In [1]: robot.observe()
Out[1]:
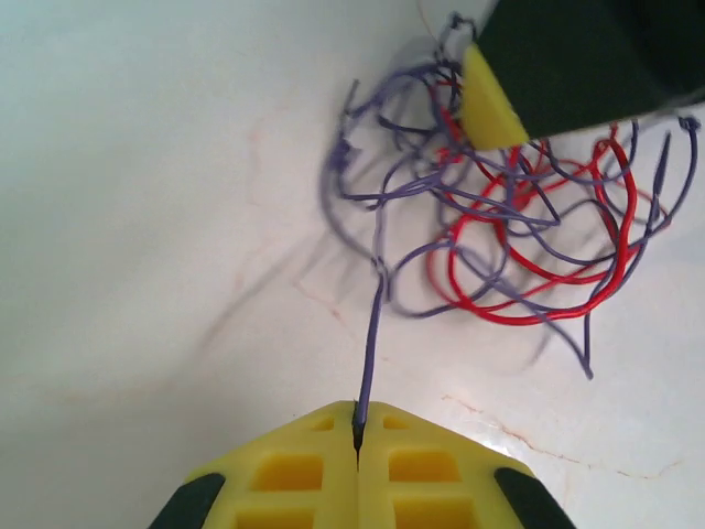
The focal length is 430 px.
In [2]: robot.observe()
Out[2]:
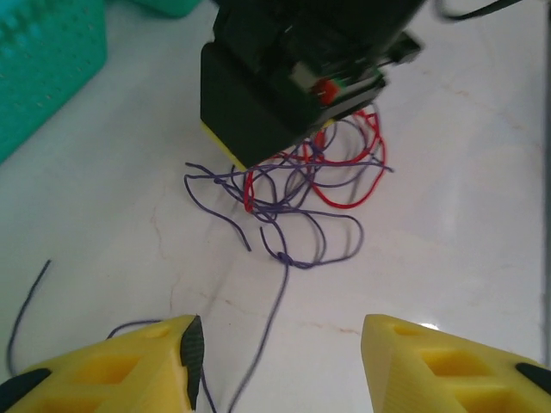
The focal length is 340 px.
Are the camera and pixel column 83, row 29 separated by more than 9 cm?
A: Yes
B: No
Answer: A
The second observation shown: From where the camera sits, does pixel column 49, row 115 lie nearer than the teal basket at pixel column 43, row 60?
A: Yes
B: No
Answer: B
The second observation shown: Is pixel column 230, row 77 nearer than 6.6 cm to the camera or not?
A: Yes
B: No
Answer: B
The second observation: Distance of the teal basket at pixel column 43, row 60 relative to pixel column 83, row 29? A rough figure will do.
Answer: 4 cm
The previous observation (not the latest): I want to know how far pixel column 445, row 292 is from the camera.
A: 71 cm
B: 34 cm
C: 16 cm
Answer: C
